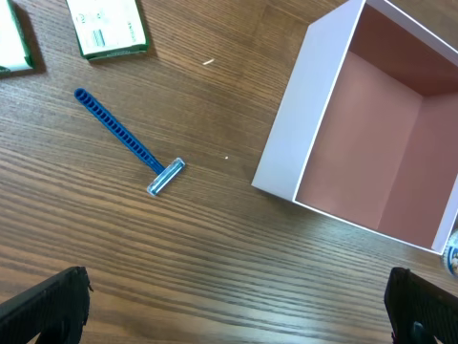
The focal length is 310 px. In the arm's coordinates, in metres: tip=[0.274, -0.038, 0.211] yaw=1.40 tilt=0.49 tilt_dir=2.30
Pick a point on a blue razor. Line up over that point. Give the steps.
Blue razor: at (167, 173)
Spot straight below the gripper: (166, 188)
Offset right in the picture ≈ -0.001 m
Offset up in the picture ≈ 0.015 m
Picture right, in the arm's axes = (cos(yaw), sin(yaw)) = (cos(1.40), sin(1.40)) = (0.170, 0.985)
Picture up, in the arm's axes = (-sin(yaw), cos(yaw)) = (-0.985, 0.170)
Move = offset right × picture right + offset up × picture up = -0.001 × (0.170, 0.985) + 0.015 × (-0.985, 0.170) = (-0.015, 0.002) m
Target = tip + move = (0.274, -0.038) + (-0.015, 0.002) = (0.259, -0.036) m
Length of the move = √((-0.015)² + 0.002²) = 0.015 m
Lined up to begin with (within 0.02 m)? 0.015 < 0.02, so yes
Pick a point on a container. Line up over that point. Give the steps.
Container: at (389, 100)
Spot straight below the gripper: (166, 188)
Offset right in the picture ≈ 0.272 m
Offset up in the picture ≈ 0.102 m
Picture right, in the arm's axes = (cos(yaw), sin(yaw)) = (cos(1.40), sin(1.40)) = (0.170, 0.985)
Picture up, in the arm's axes = (-sin(yaw), cos(yaw)) = (-0.985, 0.170)
Move = offset right × picture right + offset up × picture up = 0.272 × (0.170, 0.985) + 0.102 × (-0.985, 0.170) = (-0.054, 0.285) m
Target = tip + move = (0.274, -0.038) + (-0.054, 0.285) = (0.220, 0.247) m
Length of the move = √((-0.054)² + 0.285²) = 0.290 m
Lined up to begin with (within 0.02 m)? 0.290 ≥ 0.02, so no
